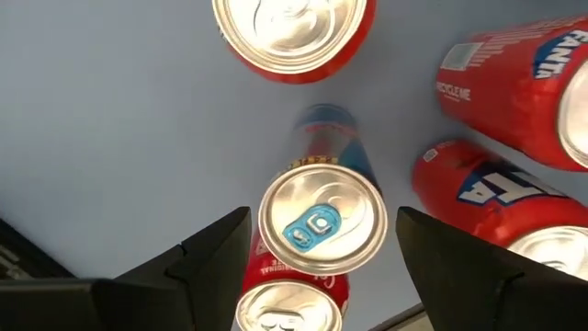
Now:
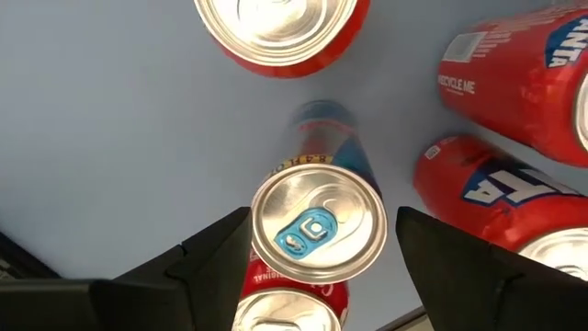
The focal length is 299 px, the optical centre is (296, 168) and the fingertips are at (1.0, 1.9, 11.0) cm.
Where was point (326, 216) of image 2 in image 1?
[331, 212]
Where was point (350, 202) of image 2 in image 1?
[353, 200]
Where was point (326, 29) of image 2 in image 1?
[334, 41]
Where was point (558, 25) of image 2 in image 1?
[544, 40]
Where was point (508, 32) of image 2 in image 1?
[501, 44]
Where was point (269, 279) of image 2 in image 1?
[275, 271]
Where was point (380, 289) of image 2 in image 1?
[379, 287]
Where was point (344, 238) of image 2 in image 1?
[347, 233]
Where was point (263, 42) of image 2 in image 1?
[275, 52]
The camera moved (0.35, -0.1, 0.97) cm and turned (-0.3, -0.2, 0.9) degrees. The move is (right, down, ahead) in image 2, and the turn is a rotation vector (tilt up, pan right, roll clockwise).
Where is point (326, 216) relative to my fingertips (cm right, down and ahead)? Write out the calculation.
In image 1: (331, 212)
Lens distortion: small
Corrected for the turn = (331, 212) rotated by (0.3, 0.2, -0.9) degrees = (333, 210)
Parallax in x = 333 - 326 = 7 px, too small to triangulate
Depth by eye ≈ 10.8 cm
Right of the camera = (x - centre x) * depth / focal length = (326 - 296) * 10.8 / 299 = 1.1 cm
Down from the camera = (y - centre y) * depth / focal length = (216 - 168) * 10.8 / 299 = 1.7 cm
Offset = (right, down, depth) - fingertips = (1.1, 1.7, 10.8) - (1.0, 1.9, 11.0) = (0.1, -0.2, -0.2) cm
Would closing now pinch that exact spot? yes
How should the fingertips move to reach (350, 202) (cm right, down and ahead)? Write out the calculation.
In image 1: (353, 200)
Lens distortion: small
Corrected for the turn = (353, 200) rotated by (0.3, 0.2, -0.9) degrees = (355, 198)
Parallax in x = 355 - 350 = 5 px, too small to triangulate
Depth by eye ≈ 10.8 cm
Right of the camera = (x - centre x) * depth / focal length = (350 - 296) * 10.8 / 299 = 2.0 cm
Down from the camera = (y - centre y) * depth / focal length = (202 - 168) * 10.8 / 299 = 1.2 cm
Offset = (right, down, depth) - fingertips = (2.0, 1.2, 10.8) - (1.0, 1.9, 11.0) = (1.0, -0.7, -0.2) cm
Would closing now pinch that exact spot? yes
